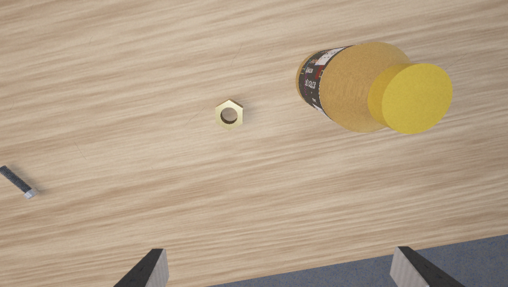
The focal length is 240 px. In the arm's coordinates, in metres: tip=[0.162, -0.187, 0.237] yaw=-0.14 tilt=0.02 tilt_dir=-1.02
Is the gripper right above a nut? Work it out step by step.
Nut: pixel (224, 122)
Spot straight below the gripper: (259, 133)
Error right in the image ≈ -0.033 m
Error up in the image ≈ 0.014 m
Image right, in the arm's axes = (cos(yaw), sin(yaw)) = (cos(-0.14), sin(-0.14)) = (0.990, -0.140)
Image up, in the arm's axes = (-sin(yaw), cos(yaw)) = (0.140, 0.990)
Move = error right × image right + error up × image up = -0.033 × (0.990, -0.140) + 0.014 × (0.140, 0.990) = (-0.031, 0.018) m
New position = tip + move = (0.162, -0.187) + (-0.031, 0.018) = (0.131, -0.169) m
Length of the move = √((-0.031)² + 0.018²) = 0.036 m
Lined up (within 0.02 m)? 0.036 ≥ 0.02, so no
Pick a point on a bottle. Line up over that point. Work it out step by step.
Bottle: pixel (374, 88)
Spot straight below the gripper: (259, 133)
Error right in the image ≈ 0.046 m
Error up in the image ≈ 0.057 m
Image right, in the arm's axes = (cos(yaw), sin(yaw)) = (cos(-0.14), sin(-0.14)) = (0.990, -0.140)
Image up, in the arm's axes = (-sin(yaw), cos(yaw)) = (0.140, 0.990)
Move = error right × image right + error up × image up = 0.046 × (0.990, -0.140) + 0.057 × (0.140, 0.990) = (0.054, 0.050) m
New position = tip + move = (0.162, -0.187) + (0.054, 0.050) = (0.216, -0.137) m
Length of the move = √(0.054² + 0.050²) = 0.074 m
Lined up to begin with (within 0.02 m)? 0.074 ≥ 0.02, so no
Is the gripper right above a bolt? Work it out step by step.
Bolt: pixel (18, 183)
Spot straight below the gripper: (259, 133)
Error right in the image ≈ -0.250 m
Error up in the image ≈ -0.048 m
Image right, in the arm's axes = (cos(yaw), sin(yaw)) = (cos(-0.14), sin(-0.14)) = (0.990, -0.140)
Image up, in the arm's axes = (-sin(yaw), cos(yaw)) = (0.140, 0.990)
Move = error right × image right + error up × image up = -0.250 × (0.990, -0.140) + (-0.048) × (0.140, 0.990) = (-0.254, -0.013) m
New position = tip + move = (0.162, -0.187) + (-0.254, -0.013) = (-0.092, -0.200) m
Length of the move = √((-0.254)² + (-0.013)²) = 0.254 m
Lined up (within 0.02 m)? 0.254 ≥ 0.02, so no
